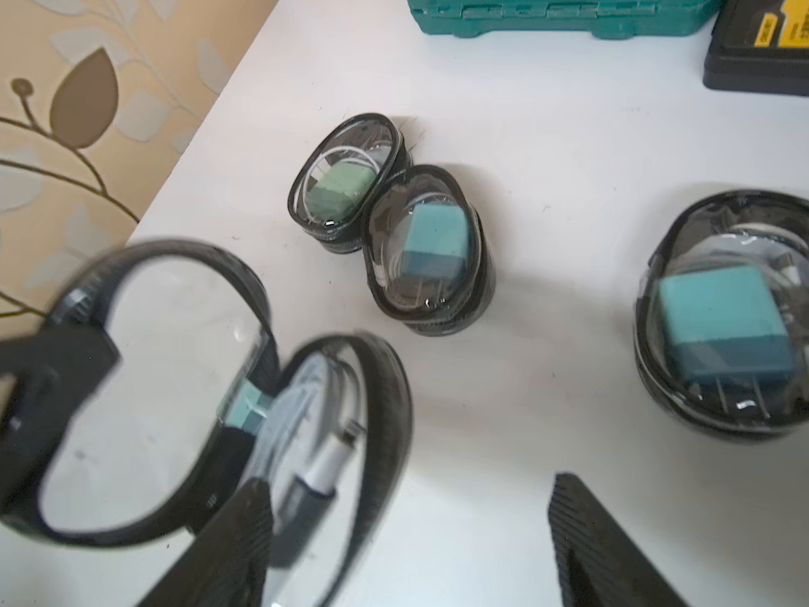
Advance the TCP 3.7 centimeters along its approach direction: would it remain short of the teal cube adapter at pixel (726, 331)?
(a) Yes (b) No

(a)

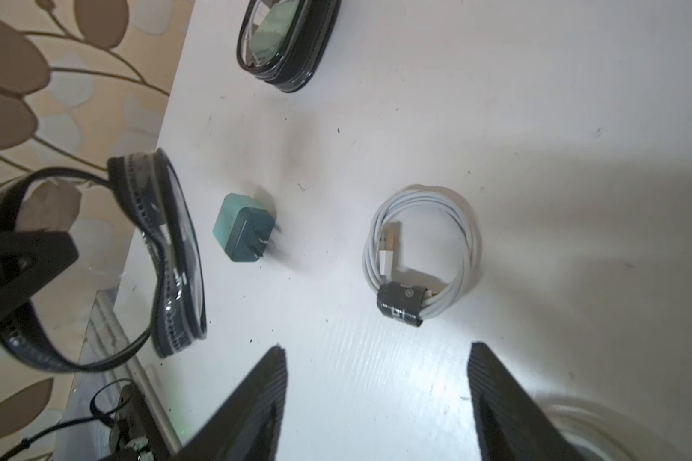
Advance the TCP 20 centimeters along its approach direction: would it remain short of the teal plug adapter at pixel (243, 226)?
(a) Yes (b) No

(b)

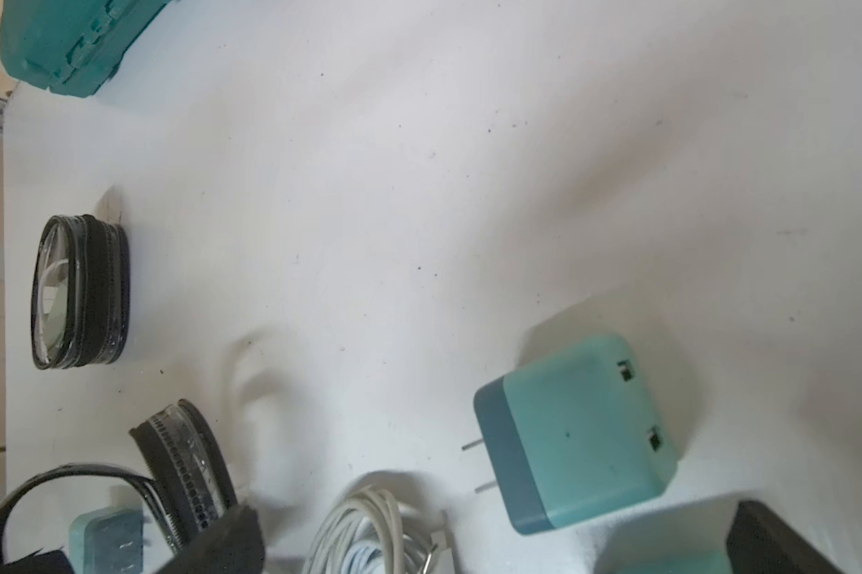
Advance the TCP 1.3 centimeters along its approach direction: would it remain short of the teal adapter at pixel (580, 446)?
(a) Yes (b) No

(a)

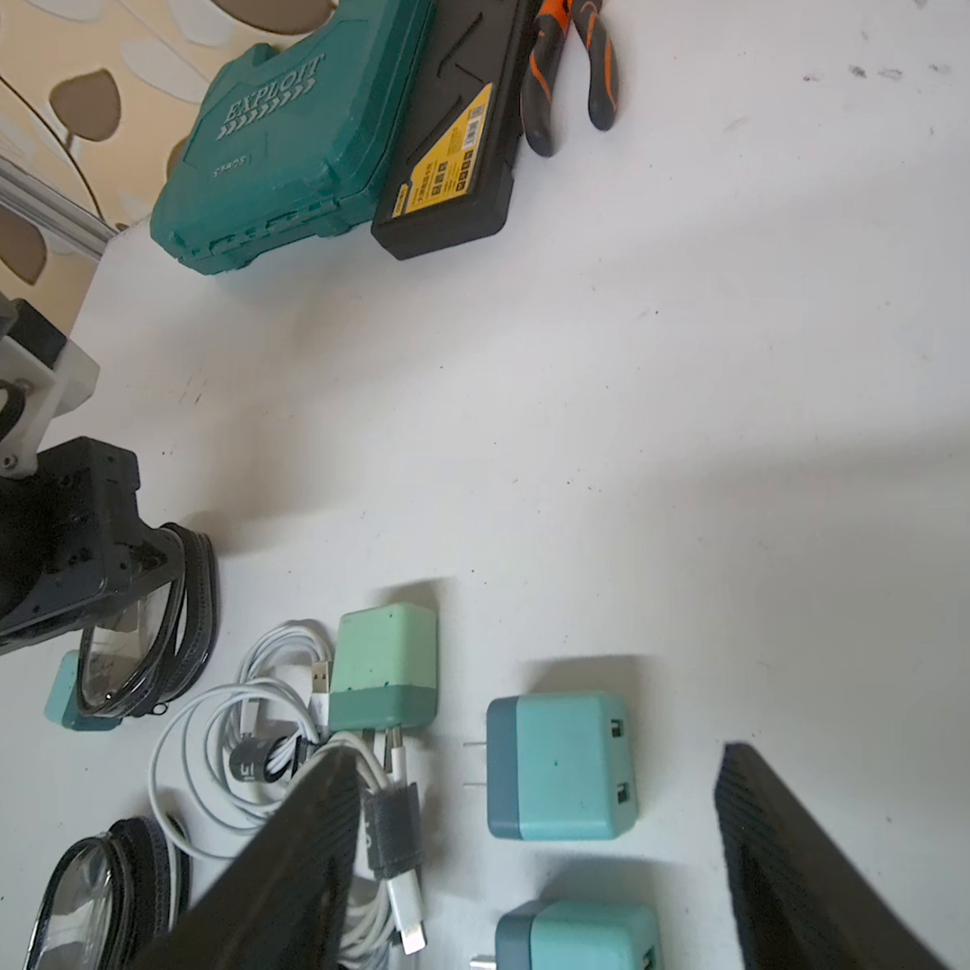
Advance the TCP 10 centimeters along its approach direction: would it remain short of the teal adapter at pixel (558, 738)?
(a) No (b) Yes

(a)

